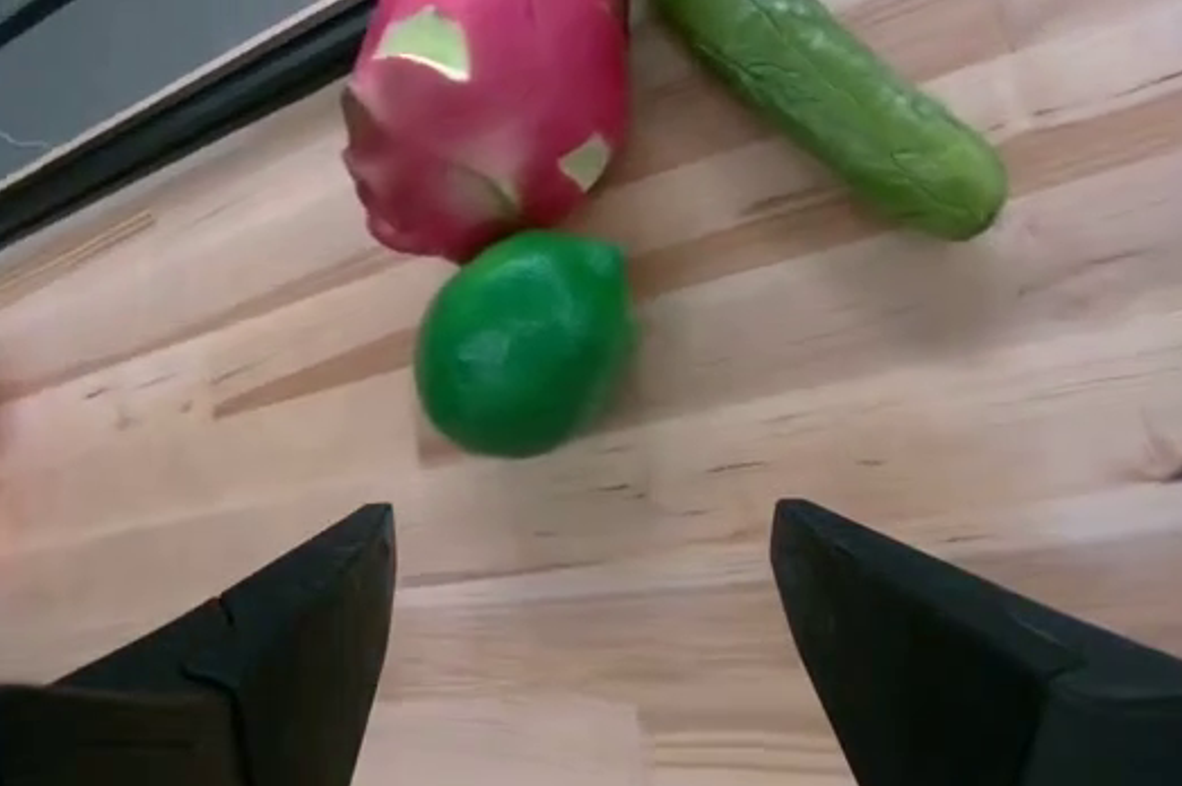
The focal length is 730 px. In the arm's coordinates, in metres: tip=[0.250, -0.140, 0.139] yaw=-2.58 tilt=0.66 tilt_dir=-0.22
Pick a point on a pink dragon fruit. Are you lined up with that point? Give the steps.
Pink dragon fruit: at (484, 100)
Where the gripper would land if it went straight down: (777, 498)
Error right in the picture ~ -0.068 m
Error up in the picture ~ 0.119 m
Picture right, in the arm's axes = (cos(yaw), sin(yaw)) = (cos(-2.58), sin(-2.58)) = (-0.846, -0.533)
Picture up, in the arm's axes = (-sin(yaw), cos(yaw)) = (0.533, -0.846)
Move = error right * picture right + error up * picture up = -0.068 * (-0.846, -0.533) + 0.119 * (0.533, -0.846) = (0.121, -0.064) m
Goal = tip + move = (0.250, -0.140) + (0.121, -0.064) = (0.371, -0.204) m
Length of the move = sqrt(0.121**2 + (-0.064)**2) = 0.137 m
Lined up (within 0.02 m)? 0.137 >= 0.02, so no
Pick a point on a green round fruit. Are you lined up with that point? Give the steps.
Green round fruit: at (523, 344)
Where the gripper would land if it went straight down: (777, 498)
Error right in the picture ~ -0.061 m
Error up in the picture ~ 0.046 m
Picture right, in the arm's axes = (cos(yaw), sin(yaw)) = (cos(-2.58), sin(-2.58)) = (-0.846, -0.533)
Picture up, in the arm's axes = (-sin(yaw), cos(yaw)) = (0.533, -0.846)
Move = error right * picture right + error up * picture up = -0.061 * (-0.846, -0.533) + 0.046 * (0.533, -0.846) = (0.076, -0.006) m
Goal = tip + move = (0.250, -0.140) + (0.076, -0.006) = (0.326, -0.146) m
Length of the move = sqrt(0.076**2 + (-0.006)**2) = 0.076 m
Lined up (within 0.02 m)? 0.076 >= 0.02, so no
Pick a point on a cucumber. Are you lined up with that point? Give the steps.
Cucumber: at (828, 100)
Where the gripper would land if it went straight down: (777, 498)
Error right in the picture ~ 0.023 m
Error up in the picture ~ 0.119 m
Picture right, in the arm's axes = (cos(yaw), sin(yaw)) = (cos(-2.58), sin(-2.58)) = (-0.846, -0.533)
Picture up, in the arm's axes = (-sin(yaw), cos(yaw)) = (0.533, -0.846)
Move = error right * picture right + error up * picture up = 0.023 * (-0.846, -0.533) + 0.119 * (0.533, -0.846) = (0.044, -0.113) m
Goal = tip + move = (0.250, -0.140) + (0.044, -0.113) = (0.294, -0.253) m
Length of the move = sqrt(0.044**2 + (-0.113)**2) = 0.121 m
Lined up (within 0.02 m)? 0.121 >= 0.02, so no
